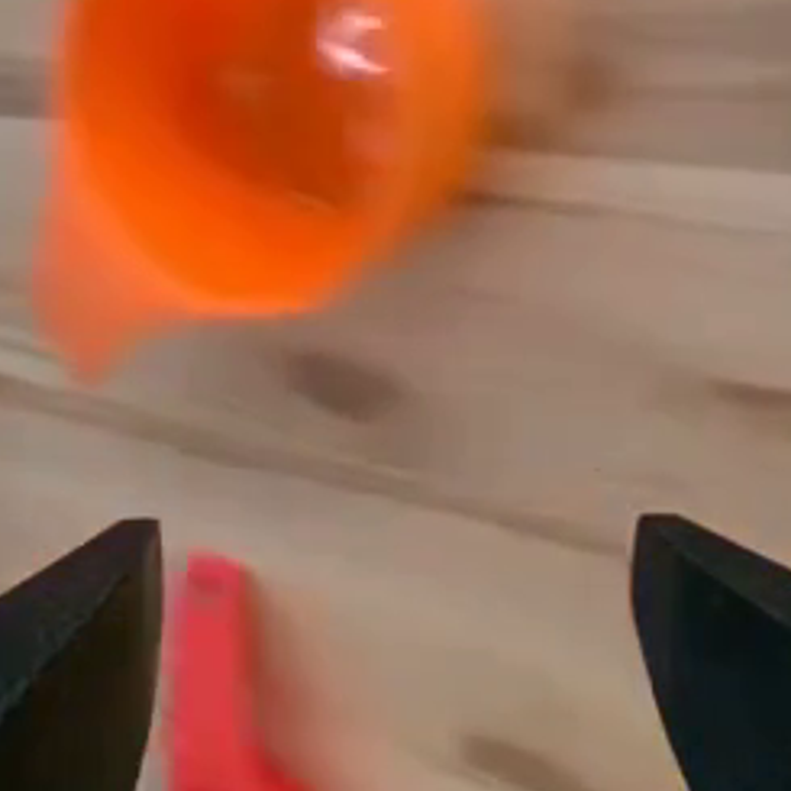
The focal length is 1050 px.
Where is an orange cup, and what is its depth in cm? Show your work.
Pixel: (272, 33)
Opposite edges: (60, 114), (474, 156)
Apparent size = √((474 - 60)² + (156 - 114)²) = 416 px
Real size ≈ 8.5 cm
Distance from the camera = focal length × real size / apparent size = 1050 × 8.5 / 416 = 21.5 cm
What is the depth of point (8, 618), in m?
0.08
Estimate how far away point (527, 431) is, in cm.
25.4
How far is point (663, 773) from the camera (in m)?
0.27
